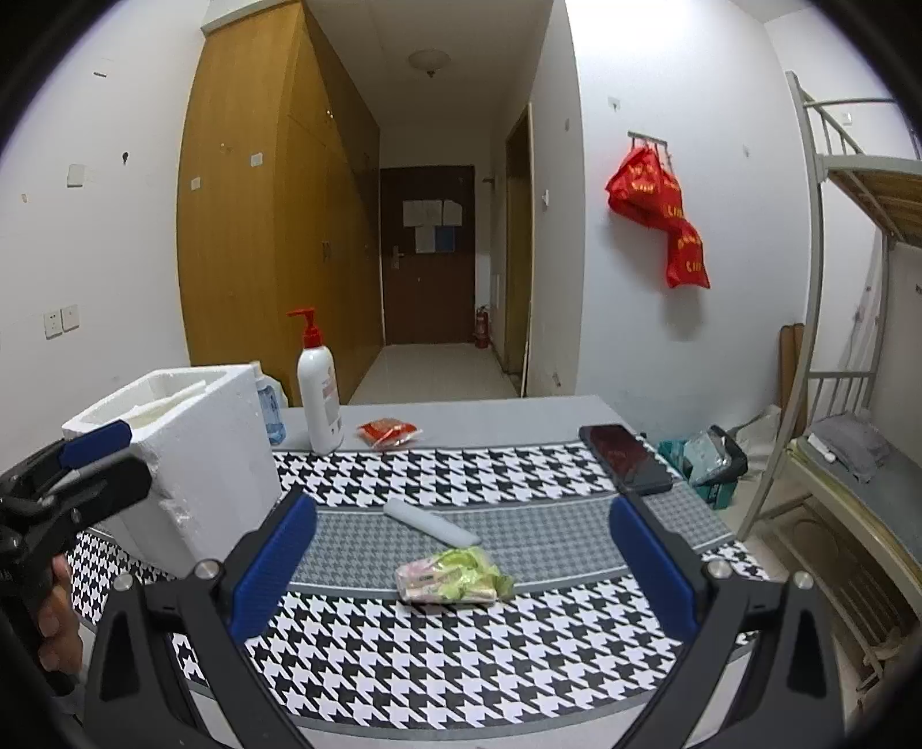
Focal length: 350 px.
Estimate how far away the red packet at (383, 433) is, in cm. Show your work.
Real span ≈ 8.2 cm
Opposite edges: (361, 439), (416, 426)
Span in pixels = √((416 − 361)² + (439 − 426)²) = 57 px
Distance from the camera = focal length × real span ÷ span in pixels = 350 × 8.2 ÷ 57 = 50.4 cm
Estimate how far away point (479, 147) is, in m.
3.207
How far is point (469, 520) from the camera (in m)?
0.346
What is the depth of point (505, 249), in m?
2.767
